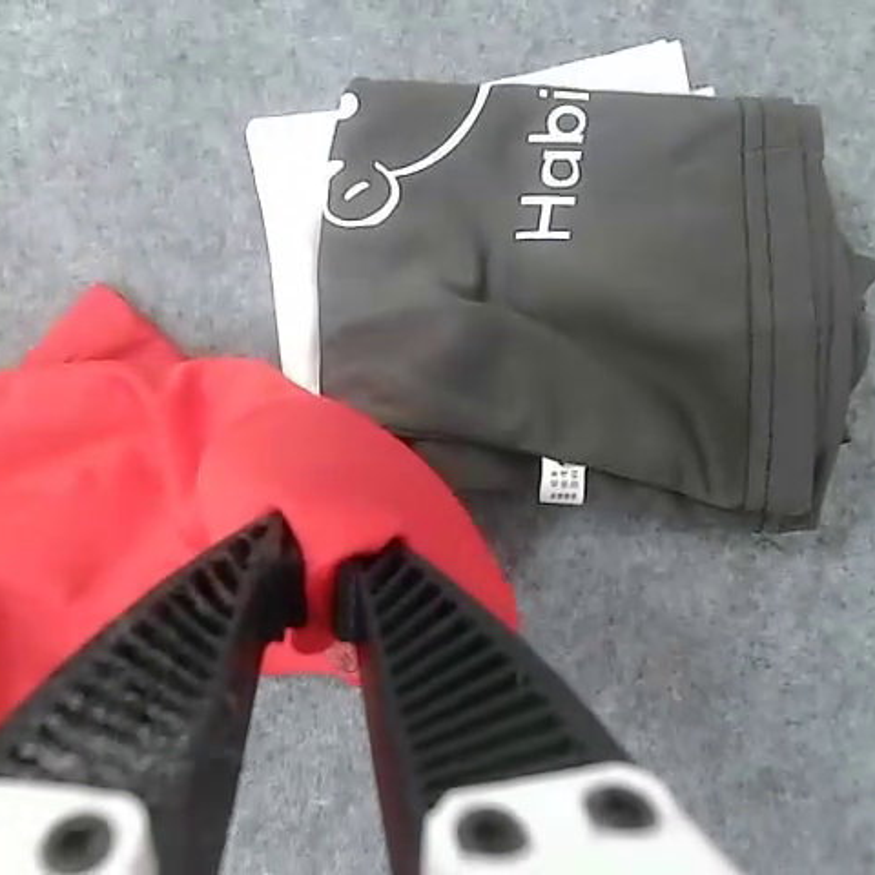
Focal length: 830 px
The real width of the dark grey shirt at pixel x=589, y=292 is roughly 7.1 inches.
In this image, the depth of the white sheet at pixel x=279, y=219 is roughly 12.1 inches.
